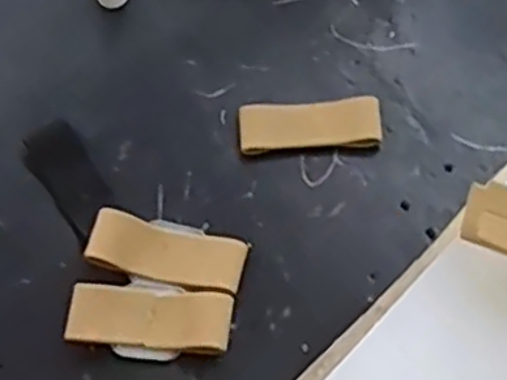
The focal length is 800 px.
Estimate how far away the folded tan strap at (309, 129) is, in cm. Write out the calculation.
Endpoints: (238, 130), (381, 121)
Actual size ≈ 6.2 cm
Apparent size = √((381 - 238)² + (130 - 121)²) = 143 px
Distance from the camera = focal length × actual size / apparent size = 800 × 6.2 / 143 = 34.7 cm
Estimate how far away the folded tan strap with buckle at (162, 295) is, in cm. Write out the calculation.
Endpoints: (72, 290), (231, 325)
Actual size ≈ 6.3 cm
Apparent size = √((231 - 72)² + (325 - 290)²) = 163 px
Distance from the camera = focal length × actual size / apparent size = 800 × 6.3 / 163 = 30.9 cm
